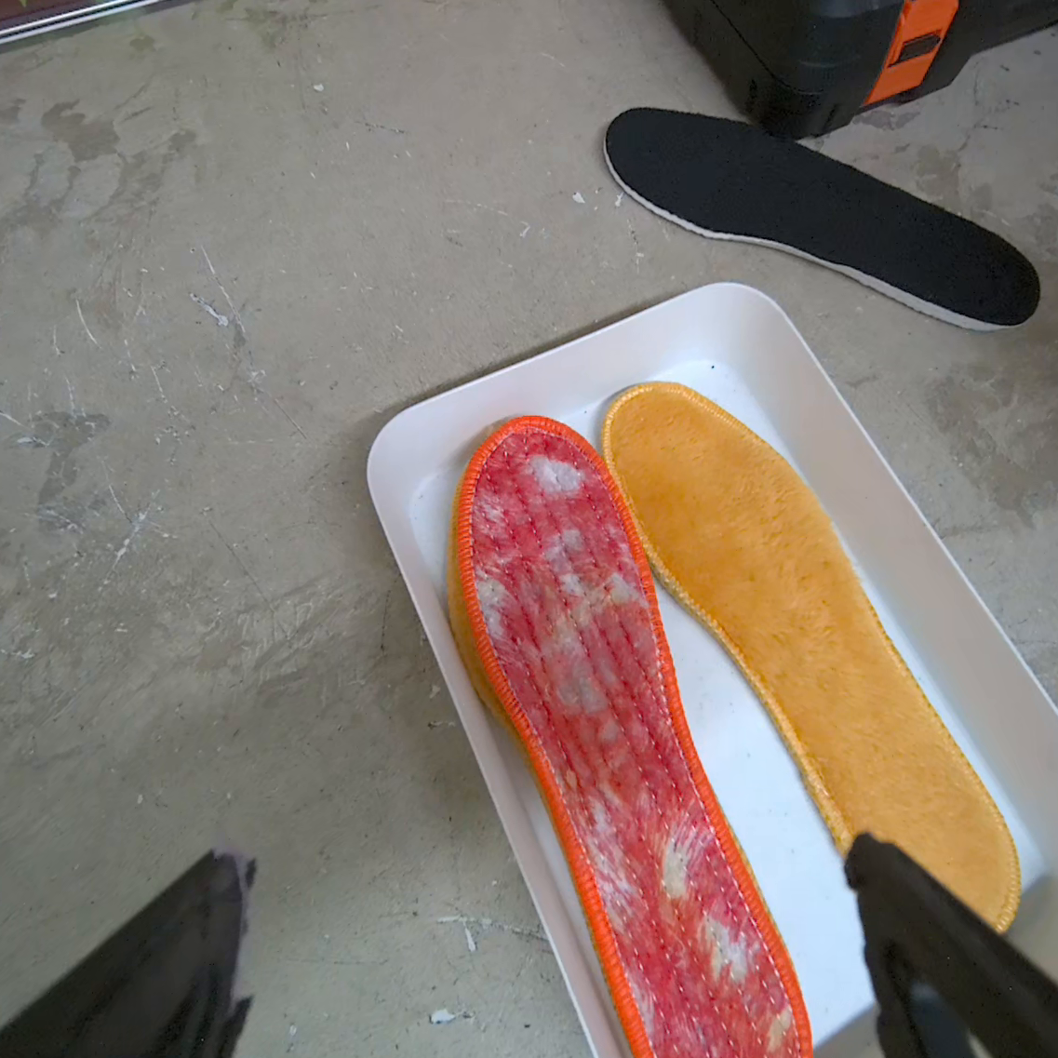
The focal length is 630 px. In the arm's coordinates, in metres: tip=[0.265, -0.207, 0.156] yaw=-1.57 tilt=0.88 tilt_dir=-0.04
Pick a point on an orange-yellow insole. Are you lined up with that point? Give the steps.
Orange-yellow insole: pixel (786, 612)
Going straight down, the gripper lands at: (543, 849)
Error right in the image ≈ 0.097 m
Error up in the image ≈ 0.080 m
Image right, in the arm's axes = (cos(yaw), sin(yaw)) = (cos(-1.57), sin(-1.57)) = (0.001, -1.000)
Image up, in the arm's axes = (-sin(yaw), cos(yaw)) = (1.000, 0.001)
Move = error right · image right + error up · image up = 0.097 · (0.001, -1.000) + 0.080 · (1.000, 0.001) = (0.080, -0.097) m
New position = tip + move = (0.265, -0.207) + (0.080, -0.097) = (0.345, -0.304) m
Length of the move = √(0.080² + (-0.097)²) = 0.126 m
Lined up (within 0.02 m)? 0.126 ≥ 0.02, so no
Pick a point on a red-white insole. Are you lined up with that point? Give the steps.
Red-white insole: pixel (583, 660)
Going straight down, the gripper lands at: (543, 849)
Error right in the image ≈ 0.014 m
Error up in the image ≈ 0.060 m
Image right, in the arm's axes = (cos(yaw), sin(yaw)) = (cos(-1.57), sin(-1.57)) = (0.001, -1.000)
Image up, in the arm's axes = (-sin(yaw), cos(yaw)) = (1.000, 0.001)
Move = error right · image right + error up · image up = 0.014 · (0.001, -1.000) + 0.060 · (1.000, 0.001) = (0.060, -0.014) m
New position = tip + move = (0.265, -0.207) + (0.060, -0.014) = (0.325, -0.221) m
Length of the move = √(0.060² + (-0.014)²) = 0.062 m
Lined up (within 0.02 m)? 0.062 ≥ 0.02, so no
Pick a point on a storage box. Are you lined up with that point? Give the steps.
Storage box: pixel (739, 316)
Going straight down, the gripper lands at: (543, 849)
Error right in the image ≈ 0.086 m
Error up in the image ≈ 0.202 m
Image right, in the arm's axes = (cos(yaw), sin(yaw)) = (cos(-1.57), sin(-1.57)) = (0.001, -1.000)
Image up, in the arm's axes = (-sin(yaw), cos(yaw)) = (1.000, 0.001)
Move = error right · image right + error up · image up = 0.086 · (0.001, -1.000) + 0.202 · (1.000, 0.001) = (0.202, -0.086) m
New position = tip + move = (0.265, -0.207) + (0.202, -0.086) = (0.467, -0.293) m
Length of the move = √(0.202² + (-0.086)²) = 0.220 m
Lined up (within 0.02 m)? 0.220 ≥ 0.02, so no
